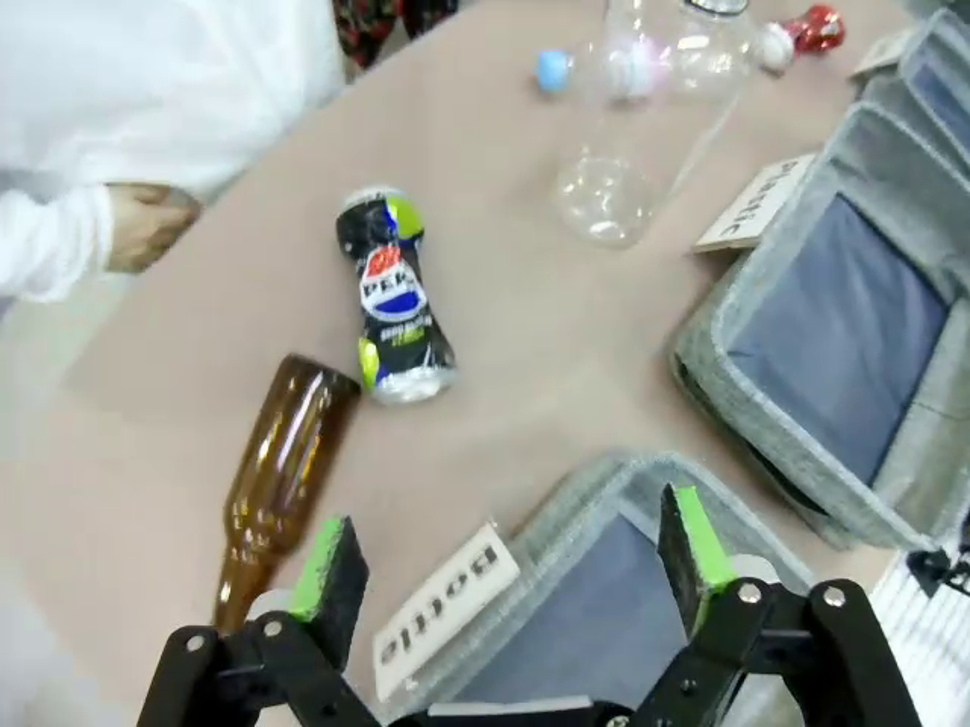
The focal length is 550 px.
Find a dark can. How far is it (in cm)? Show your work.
Location: (405, 352)
Edges: (376, 188), (413, 400)
Size in pixels = sqrt((413 - 376)^2 + (400 - 188)^2) = 215 px
Actual size ≈ 13.5 cm
Depth = focal length * actual size / size in pixels = 550 * 13.5 / 215 = 34.5 cm
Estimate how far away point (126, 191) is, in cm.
34.9
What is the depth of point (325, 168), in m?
0.39
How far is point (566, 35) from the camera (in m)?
0.43
